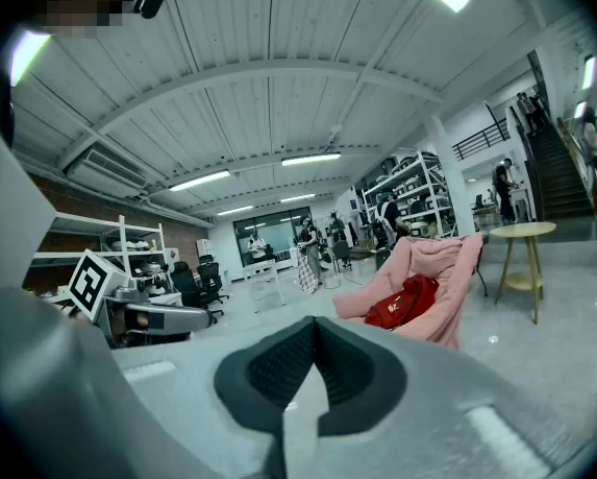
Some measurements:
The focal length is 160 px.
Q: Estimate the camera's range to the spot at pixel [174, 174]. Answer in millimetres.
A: 2727 millimetres
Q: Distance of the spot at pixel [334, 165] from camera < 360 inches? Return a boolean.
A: true
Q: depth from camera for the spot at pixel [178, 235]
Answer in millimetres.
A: 4304 millimetres
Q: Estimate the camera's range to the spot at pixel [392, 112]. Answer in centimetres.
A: 213.7 centimetres
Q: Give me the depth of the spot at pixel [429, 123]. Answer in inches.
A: 75.1 inches
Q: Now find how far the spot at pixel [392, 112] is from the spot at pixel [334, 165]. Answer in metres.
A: 2.147 metres
